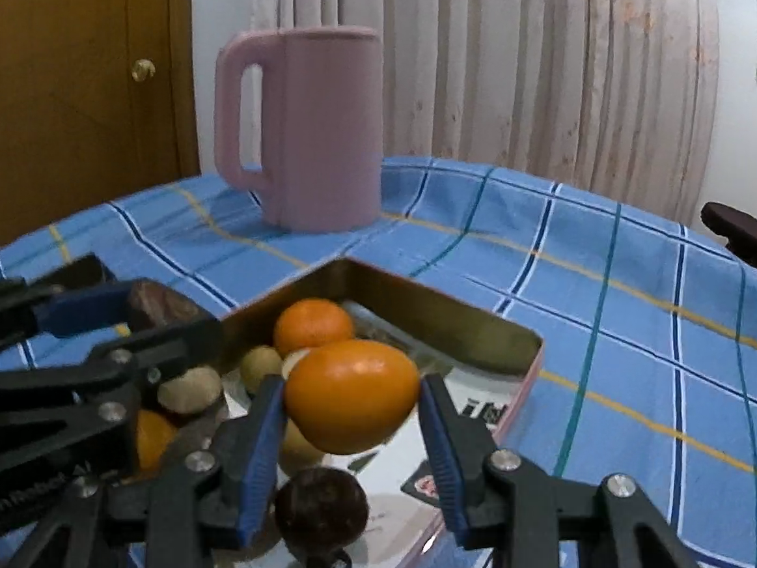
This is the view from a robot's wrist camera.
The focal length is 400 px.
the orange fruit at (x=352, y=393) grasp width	3.8 cm
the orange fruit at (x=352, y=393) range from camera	10.6 cm
